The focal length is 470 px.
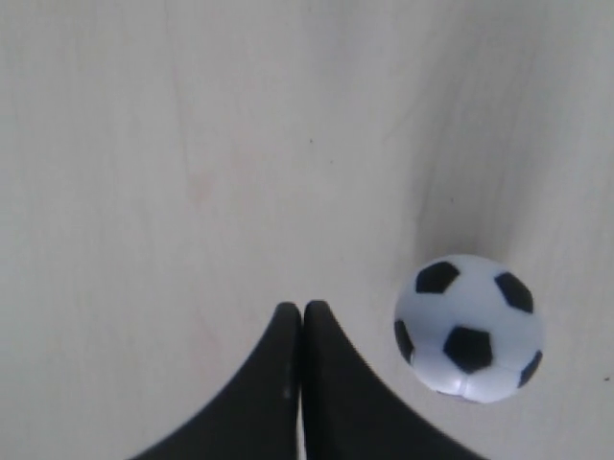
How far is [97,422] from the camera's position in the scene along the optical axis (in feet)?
0.567

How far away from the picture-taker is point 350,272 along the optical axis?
0.140 m

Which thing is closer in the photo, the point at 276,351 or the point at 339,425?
the point at 339,425

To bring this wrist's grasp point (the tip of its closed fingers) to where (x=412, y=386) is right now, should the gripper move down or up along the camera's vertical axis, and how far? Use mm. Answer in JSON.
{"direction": "down", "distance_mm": 22}

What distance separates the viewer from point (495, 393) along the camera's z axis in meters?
0.106

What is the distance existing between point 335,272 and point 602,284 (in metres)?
0.072

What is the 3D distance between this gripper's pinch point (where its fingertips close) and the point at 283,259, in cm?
2.9

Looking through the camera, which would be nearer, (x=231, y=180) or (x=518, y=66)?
(x=518, y=66)

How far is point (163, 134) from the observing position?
0.138 metres

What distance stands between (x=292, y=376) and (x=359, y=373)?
0.012m

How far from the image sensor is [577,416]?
0.139 meters

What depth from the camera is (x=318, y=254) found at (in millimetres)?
140

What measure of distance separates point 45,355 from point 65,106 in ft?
0.292

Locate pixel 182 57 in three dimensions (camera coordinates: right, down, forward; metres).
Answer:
(-0.034, -0.042, 0.131)

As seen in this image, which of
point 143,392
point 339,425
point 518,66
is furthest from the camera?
point 143,392

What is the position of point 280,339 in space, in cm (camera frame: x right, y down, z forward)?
(-0.5, 2.6, 9.5)

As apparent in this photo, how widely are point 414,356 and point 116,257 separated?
98mm

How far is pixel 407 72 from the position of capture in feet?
0.399

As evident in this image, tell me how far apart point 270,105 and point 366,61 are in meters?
0.028

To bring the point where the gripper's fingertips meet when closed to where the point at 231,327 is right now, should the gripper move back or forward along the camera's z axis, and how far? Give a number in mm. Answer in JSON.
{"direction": "forward", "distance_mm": 32}

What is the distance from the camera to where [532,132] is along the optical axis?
12.1 cm

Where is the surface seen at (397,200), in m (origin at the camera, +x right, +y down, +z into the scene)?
(0.026, -0.003, 0.131)

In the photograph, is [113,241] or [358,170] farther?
[113,241]

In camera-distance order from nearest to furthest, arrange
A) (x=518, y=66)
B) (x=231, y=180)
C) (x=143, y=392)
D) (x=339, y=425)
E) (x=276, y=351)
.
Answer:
(x=339, y=425), (x=276, y=351), (x=518, y=66), (x=231, y=180), (x=143, y=392)

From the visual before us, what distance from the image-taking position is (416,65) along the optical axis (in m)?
0.121

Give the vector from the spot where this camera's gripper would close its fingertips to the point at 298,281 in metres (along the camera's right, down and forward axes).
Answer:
(-0.002, -0.010, 0.024)

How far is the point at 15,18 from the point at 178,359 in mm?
115
